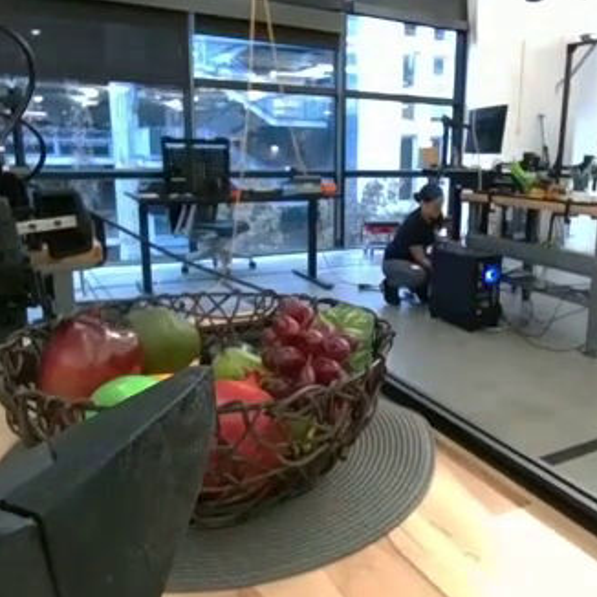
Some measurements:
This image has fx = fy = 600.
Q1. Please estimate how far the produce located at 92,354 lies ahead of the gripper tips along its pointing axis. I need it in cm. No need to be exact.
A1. 32 centimetres

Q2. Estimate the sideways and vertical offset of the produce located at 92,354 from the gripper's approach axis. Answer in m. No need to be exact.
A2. Left by 0.23 metres; down by 0.15 metres

